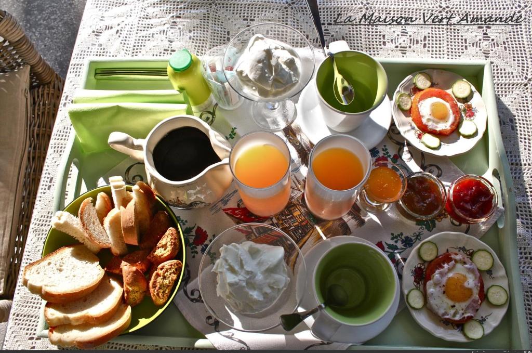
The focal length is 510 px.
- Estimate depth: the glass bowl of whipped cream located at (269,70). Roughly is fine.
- 64 centimetres
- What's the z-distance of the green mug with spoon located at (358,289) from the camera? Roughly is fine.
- 63 centimetres
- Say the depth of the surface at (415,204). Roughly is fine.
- 70 centimetres
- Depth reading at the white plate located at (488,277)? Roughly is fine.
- 67 centimetres
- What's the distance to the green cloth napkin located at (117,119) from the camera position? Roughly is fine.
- 70 centimetres
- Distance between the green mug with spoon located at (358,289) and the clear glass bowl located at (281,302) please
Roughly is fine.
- 10 centimetres
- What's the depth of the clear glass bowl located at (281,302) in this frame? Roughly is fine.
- 60 centimetres
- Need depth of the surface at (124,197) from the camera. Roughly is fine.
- 65 centimetres
